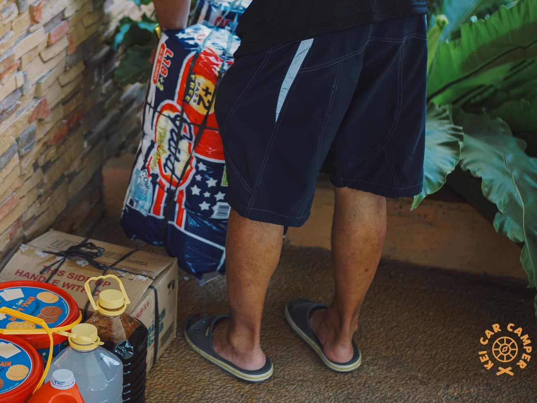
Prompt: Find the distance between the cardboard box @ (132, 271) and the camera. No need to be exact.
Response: About 2.6 meters.

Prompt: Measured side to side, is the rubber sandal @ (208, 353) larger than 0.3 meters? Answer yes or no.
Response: No.

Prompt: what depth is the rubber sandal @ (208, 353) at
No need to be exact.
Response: About 2.6 meters.

